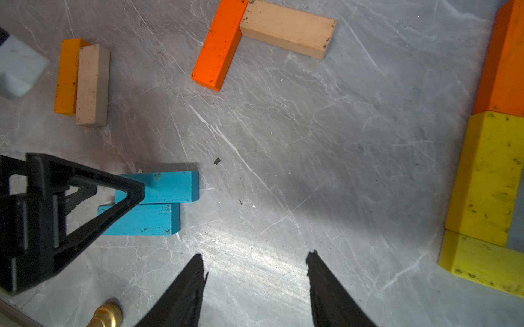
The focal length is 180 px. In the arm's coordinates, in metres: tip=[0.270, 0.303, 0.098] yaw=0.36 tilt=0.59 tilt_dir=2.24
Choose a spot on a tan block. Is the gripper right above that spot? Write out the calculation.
Tan block: at (92, 84)
Where the gripper would land: (275, 225)
Offset right in the image ≈ -0.211 m
Offset up in the image ≈ 0.141 m
Image right, in the arm's axes = (cos(yaw), sin(yaw)) = (cos(0.36), sin(0.36)) = (0.936, 0.352)
Image up, in the arm's axes = (-sin(yaw), cos(yaw)) = (-0.352, 0.936)
Move = offset right * image right + offset up * image up = -0.211 * (0.936, 0.352) + 0.141 * (-0.352, 0.936) = (-0.247, 0.058) m
New position = tip + move = (0.270, 0.303) + (-0.247, 0.058) = (0.023, 0.361) m
Length of the move = sqrt((-0.247)^2 + 0.058^2) = 0.254 m
Lined up (within 0.02 m)? 0.254 >= 0.02, so no
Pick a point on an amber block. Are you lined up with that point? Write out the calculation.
Amber block: at (67, 76)
Where the gripper would land: (275, 225)
Offset right in the image ≈ -0.249 m
Offset up in the image ≈ 0.154 m
Image right, in the arm's axes = (cos(yaw), sin(yaw)) = (cos(0.36), sin(0.36)) = (0.936, 0.352)
Image up, in the arm's axes = (-sin(yaw), cos(yaw)) = (-0.352, 0.936)
Move = offset right * image right + offset up * image up = -0.249 * (0.936, 0.352) + 0.154 * (-0.352, 0.936) = (-0.287, 0.056) m
New position = tip + move = (0.270, 0.303) + (-0.287, 0.056) = (-0.017, 0.359) m
Length of the move = sqrt((-0.287)^2 + 0.056^2) = 0.292 m
Lined up (within 0.02 m)? 0.292 >= 0.02, so no
